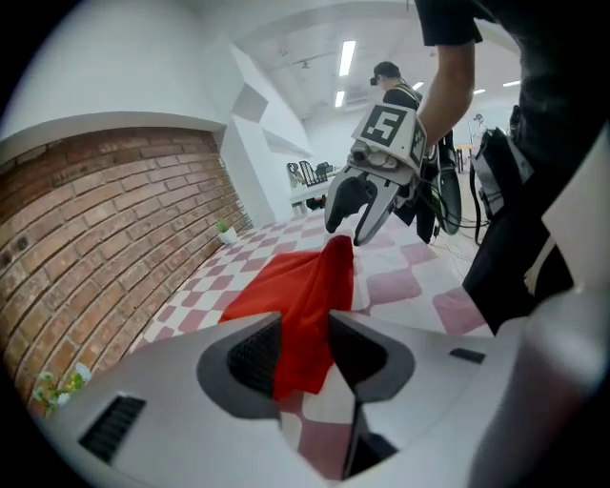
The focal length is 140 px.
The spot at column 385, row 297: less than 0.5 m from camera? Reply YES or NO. YES
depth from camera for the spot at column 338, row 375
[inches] 5.1 in
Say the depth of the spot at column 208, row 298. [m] 0.337 m
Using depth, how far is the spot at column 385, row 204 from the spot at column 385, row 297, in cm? 14.0 cm
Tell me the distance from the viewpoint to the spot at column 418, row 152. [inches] 5.3 in
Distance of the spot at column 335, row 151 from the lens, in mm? 4825 mm
